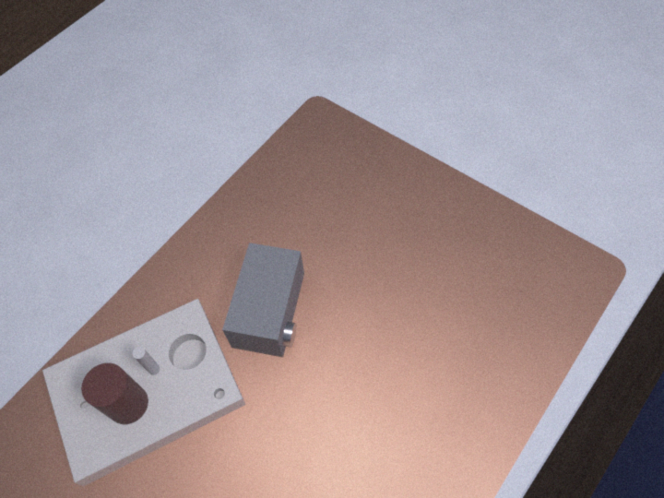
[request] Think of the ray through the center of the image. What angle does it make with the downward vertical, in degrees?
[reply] 29
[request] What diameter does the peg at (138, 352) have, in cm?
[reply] 1
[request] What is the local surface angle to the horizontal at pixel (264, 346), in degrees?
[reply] 90
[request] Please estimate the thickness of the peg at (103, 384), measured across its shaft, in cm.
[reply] 4
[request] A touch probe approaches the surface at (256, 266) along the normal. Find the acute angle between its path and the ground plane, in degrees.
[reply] 90
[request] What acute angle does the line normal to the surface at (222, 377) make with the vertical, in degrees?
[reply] 0
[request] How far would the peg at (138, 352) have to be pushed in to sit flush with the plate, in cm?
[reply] 5
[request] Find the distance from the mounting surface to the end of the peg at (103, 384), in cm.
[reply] 6
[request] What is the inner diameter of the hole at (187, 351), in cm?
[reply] 4
